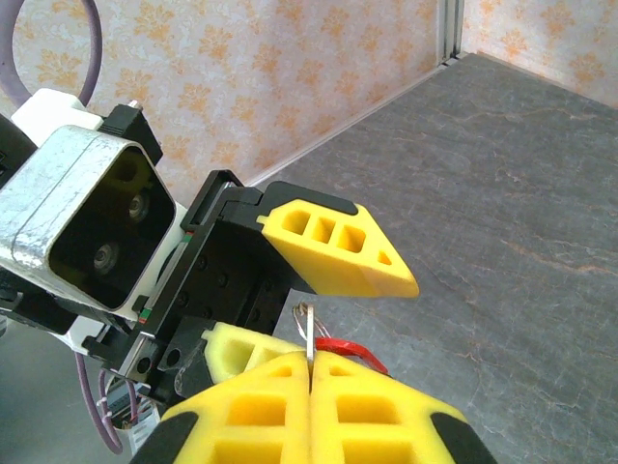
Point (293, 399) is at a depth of 0.069 m.
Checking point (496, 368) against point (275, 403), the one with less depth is point (275, 403).
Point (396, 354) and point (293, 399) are 0.413 m apart.
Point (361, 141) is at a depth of 0.696 m.
